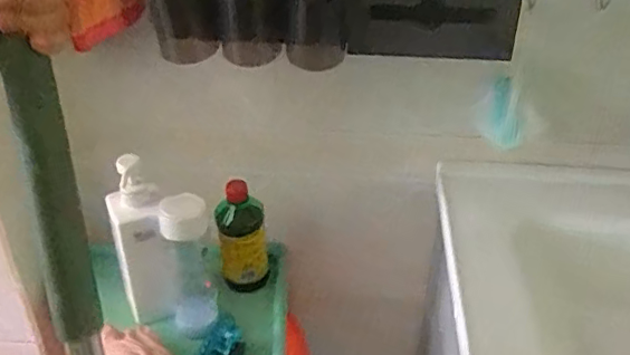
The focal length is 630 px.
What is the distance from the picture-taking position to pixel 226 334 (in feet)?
2.728

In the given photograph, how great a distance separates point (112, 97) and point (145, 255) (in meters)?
0.314

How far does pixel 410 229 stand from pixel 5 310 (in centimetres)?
62.3

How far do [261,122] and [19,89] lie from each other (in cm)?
51.7

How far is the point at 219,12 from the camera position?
703 mm

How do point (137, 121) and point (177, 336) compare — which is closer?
point (177, 336)

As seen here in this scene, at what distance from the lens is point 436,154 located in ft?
2.984

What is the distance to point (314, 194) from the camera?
3.203 ft

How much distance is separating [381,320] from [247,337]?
0.320m

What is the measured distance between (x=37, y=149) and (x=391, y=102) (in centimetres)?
54.4

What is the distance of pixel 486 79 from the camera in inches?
31.96

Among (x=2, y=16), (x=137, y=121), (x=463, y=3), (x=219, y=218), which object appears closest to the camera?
(x=2, y=16)

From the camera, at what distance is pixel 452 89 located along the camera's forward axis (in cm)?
82.9

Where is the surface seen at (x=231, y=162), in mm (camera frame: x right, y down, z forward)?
(-126, -23, 963)

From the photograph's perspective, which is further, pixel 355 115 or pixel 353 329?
pixel 353 329

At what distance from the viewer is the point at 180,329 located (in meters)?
0.878

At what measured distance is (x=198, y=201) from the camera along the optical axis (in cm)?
79.2

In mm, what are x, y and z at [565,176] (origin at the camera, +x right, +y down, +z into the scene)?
(354, -1, 891)

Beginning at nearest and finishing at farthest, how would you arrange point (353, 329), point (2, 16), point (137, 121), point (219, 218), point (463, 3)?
point (2, 16) → point (463, 3) → point (219, 218) → point (137, 121) → point (353, 329)

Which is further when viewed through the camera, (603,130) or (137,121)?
(137,121)

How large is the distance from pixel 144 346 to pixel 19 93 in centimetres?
45.6

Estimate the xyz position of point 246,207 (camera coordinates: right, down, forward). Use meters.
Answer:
(-0.097, 0.042, 0.894)

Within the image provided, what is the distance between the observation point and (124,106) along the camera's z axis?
1.022m
